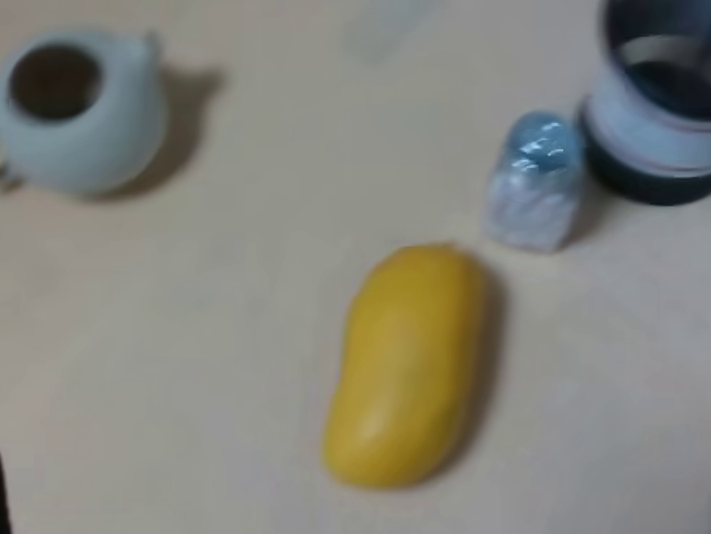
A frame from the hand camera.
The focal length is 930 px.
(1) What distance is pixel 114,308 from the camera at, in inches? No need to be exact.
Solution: 18 inches.
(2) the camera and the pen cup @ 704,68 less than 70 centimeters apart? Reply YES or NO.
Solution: YES
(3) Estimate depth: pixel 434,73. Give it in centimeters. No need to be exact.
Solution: Around 50 centimeters.
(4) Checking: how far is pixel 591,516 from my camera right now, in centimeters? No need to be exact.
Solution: Pixel 591,516 sits about 42 centimeters away.
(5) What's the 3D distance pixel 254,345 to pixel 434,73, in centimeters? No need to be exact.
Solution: Estimated: 17 centimeters.
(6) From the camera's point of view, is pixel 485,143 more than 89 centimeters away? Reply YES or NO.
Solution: NO
